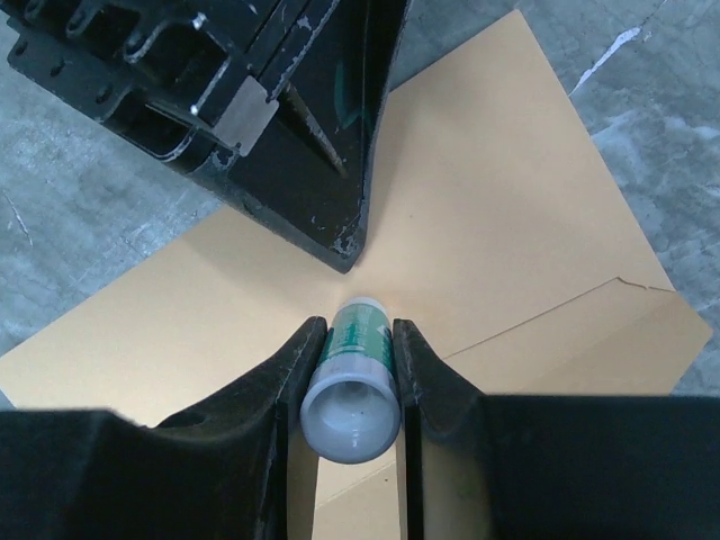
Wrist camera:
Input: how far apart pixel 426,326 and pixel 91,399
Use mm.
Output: ~125 mm
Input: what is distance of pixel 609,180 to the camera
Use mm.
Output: ~158 mm
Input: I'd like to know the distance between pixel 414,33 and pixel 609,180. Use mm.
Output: ~80 mm
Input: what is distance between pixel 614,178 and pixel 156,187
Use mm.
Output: ~154 mm
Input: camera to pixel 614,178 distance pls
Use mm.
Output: ~159 mm
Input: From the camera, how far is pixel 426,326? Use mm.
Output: ~169 mm
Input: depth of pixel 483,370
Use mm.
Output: ~171 mm
